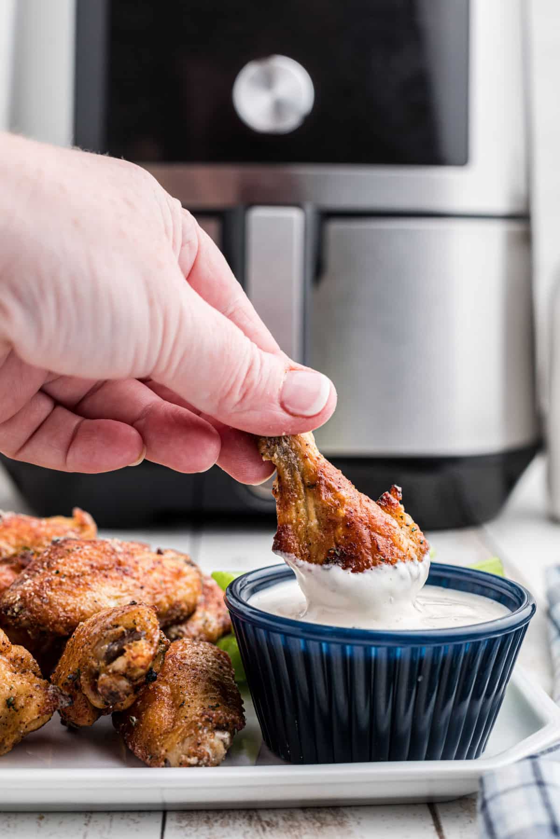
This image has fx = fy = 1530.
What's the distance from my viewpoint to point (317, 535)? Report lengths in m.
0.471 m.

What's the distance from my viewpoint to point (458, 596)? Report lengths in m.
0.497 m.

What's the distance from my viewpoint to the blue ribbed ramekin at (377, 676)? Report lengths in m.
0.437 m.

